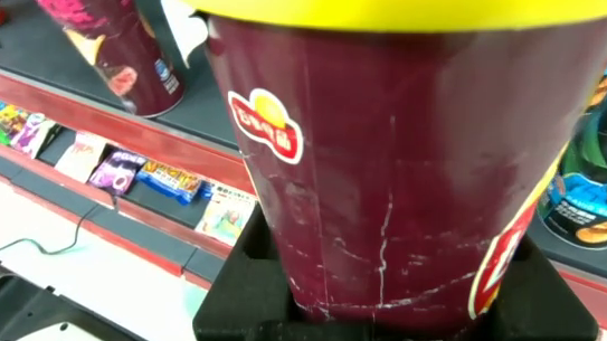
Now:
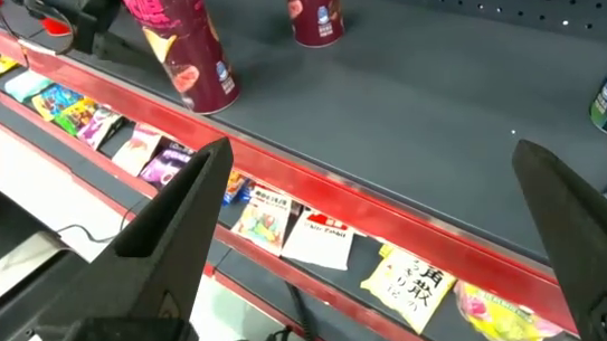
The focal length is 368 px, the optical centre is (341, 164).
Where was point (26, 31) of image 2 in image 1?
out of view
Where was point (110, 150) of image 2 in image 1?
[51, 157]
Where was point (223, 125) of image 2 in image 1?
[171, 128]
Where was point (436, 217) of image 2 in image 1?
hidden
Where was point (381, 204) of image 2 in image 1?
hidden
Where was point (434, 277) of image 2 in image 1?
hidden
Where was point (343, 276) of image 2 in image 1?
hidden
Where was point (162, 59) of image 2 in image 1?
[92, 62]
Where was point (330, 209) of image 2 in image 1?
hidden
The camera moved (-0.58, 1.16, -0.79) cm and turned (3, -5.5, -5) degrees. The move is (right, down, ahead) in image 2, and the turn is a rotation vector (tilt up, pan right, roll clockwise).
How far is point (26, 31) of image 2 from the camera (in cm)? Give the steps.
Same point in image 1: out of view, so can't triangulate
Estimated depth ≈ 59.0 cm
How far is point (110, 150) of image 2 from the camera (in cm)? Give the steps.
Same point in image 1: (51, 157)
Lens distortion: small
With the camera's turn undone = (51, 157) rotated by (-3, 5.5, 5) degrees = (105, 154)
Disparity in x = 105 − 110 = -5 px, too small to triangulate
Estimated depth ≈ 97.9 cm
